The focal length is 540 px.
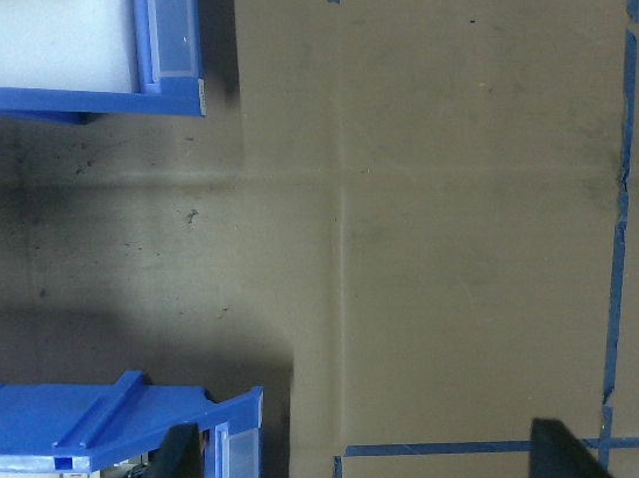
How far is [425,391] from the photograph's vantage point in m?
0.456

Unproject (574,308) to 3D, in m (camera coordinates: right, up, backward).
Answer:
(0.213, -0.058, -0.447)

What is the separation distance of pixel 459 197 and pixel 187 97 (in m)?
0.221

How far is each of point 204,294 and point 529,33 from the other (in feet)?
1.077

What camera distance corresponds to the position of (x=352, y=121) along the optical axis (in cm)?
42.0

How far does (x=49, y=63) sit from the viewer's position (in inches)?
15.73

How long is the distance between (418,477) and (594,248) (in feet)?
0.806

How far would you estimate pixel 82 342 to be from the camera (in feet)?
1.453

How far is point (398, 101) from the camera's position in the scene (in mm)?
419

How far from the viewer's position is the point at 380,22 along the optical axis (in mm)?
410

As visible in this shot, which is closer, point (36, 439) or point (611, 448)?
point (36, 439)

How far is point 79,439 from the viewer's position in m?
0.342

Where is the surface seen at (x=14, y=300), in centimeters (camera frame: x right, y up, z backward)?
(-24.7, -5.0, -43.7)

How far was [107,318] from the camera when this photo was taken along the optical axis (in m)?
0.440

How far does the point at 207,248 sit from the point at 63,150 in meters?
0.134

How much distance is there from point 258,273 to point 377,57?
194 millimetres

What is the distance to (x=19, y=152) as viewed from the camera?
420 mm

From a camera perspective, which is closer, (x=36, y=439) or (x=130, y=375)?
(x=36, y=439)

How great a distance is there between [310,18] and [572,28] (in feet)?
0.664

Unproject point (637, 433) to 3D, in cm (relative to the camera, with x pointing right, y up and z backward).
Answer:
(27.8, -17.0, -46.6)
